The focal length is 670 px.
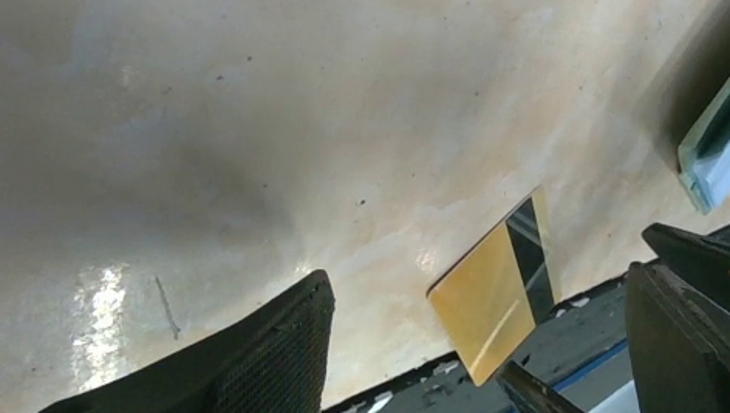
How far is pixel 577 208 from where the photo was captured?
0.807 feet

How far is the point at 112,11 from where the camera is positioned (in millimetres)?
105

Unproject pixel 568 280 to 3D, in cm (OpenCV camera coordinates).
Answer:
(8.9, 3.3, 28.3)

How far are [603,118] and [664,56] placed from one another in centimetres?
3.4

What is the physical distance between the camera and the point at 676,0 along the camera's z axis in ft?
0.677

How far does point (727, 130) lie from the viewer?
0.771 ft

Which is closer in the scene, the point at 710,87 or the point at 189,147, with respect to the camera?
the point at 189,147

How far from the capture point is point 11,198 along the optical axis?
0.369 ft

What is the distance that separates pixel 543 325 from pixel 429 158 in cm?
14.8

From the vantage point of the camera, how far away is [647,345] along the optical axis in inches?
5.23

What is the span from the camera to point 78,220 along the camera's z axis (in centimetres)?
12.1

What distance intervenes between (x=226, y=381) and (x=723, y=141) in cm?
21.7

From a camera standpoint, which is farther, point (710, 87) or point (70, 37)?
point (710, 87)

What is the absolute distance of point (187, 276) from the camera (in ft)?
0.472

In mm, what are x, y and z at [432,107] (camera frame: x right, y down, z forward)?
(17, -24, 161)

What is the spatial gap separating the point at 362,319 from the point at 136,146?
0.308 feet

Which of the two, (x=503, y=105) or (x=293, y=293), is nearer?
(x=293, y=293)

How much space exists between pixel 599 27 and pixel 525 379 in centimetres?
12.5

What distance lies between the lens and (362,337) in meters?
0.201

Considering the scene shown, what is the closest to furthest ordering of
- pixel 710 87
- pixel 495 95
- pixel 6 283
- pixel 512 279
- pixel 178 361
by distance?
pixel 178 361, pixel 6 283, pixel 495 95, pixel 512 279, pixel 710 87

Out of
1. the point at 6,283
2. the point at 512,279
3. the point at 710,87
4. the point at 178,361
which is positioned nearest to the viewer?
the point at 178,361

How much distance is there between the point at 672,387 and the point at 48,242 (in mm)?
109

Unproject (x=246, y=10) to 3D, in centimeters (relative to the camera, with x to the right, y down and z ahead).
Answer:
(-1.9, -3.3, 11.7)
